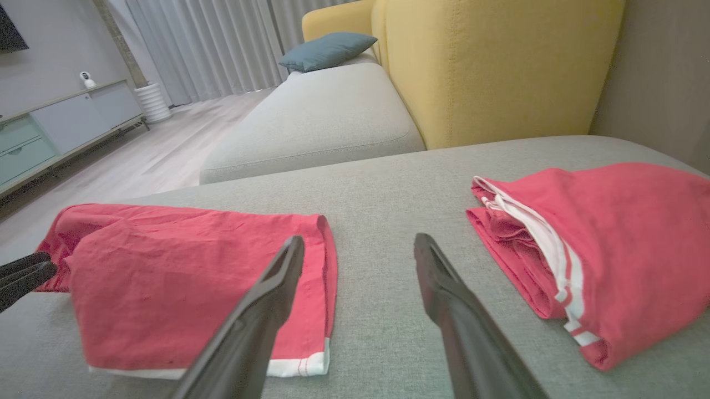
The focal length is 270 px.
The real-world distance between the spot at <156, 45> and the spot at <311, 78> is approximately 3364 millimetres.
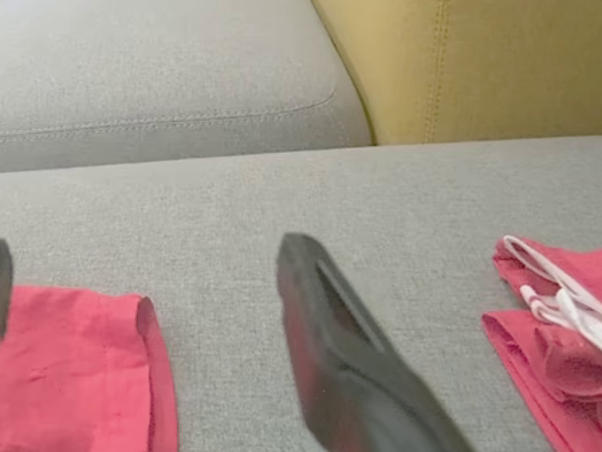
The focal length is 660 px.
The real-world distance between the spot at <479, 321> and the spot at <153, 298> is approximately 148 millimetres.
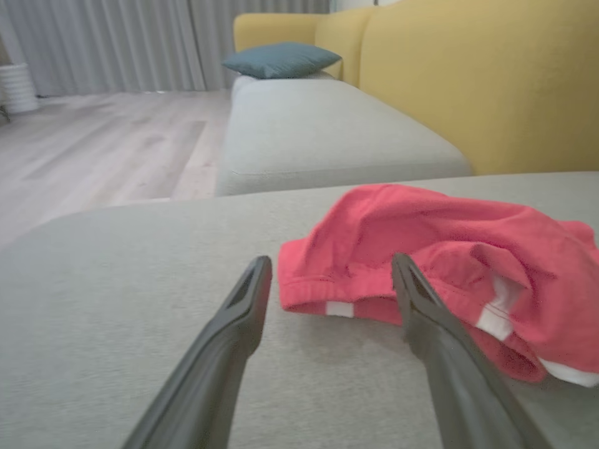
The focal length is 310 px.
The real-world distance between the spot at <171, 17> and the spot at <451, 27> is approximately 3280 millimetres.
